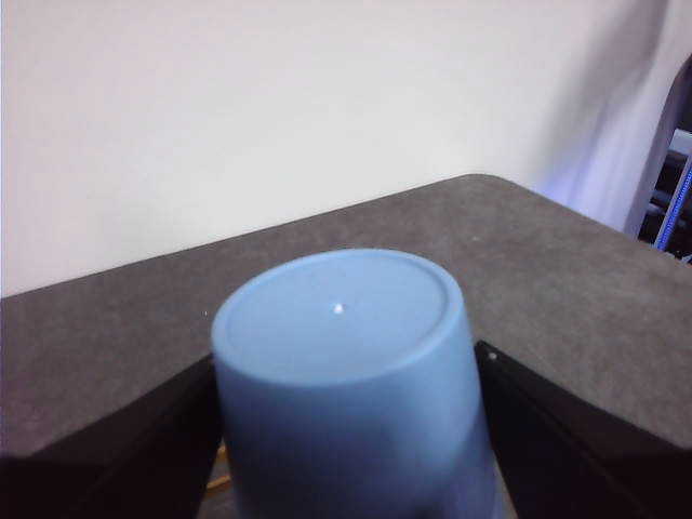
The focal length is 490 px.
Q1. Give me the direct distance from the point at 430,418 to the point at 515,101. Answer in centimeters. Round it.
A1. 83 cm

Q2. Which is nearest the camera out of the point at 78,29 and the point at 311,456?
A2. the point at 311,456

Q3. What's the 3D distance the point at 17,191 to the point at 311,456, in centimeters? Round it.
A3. 54 cm

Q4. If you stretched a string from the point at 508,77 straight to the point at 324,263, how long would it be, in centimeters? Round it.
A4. 78 cm

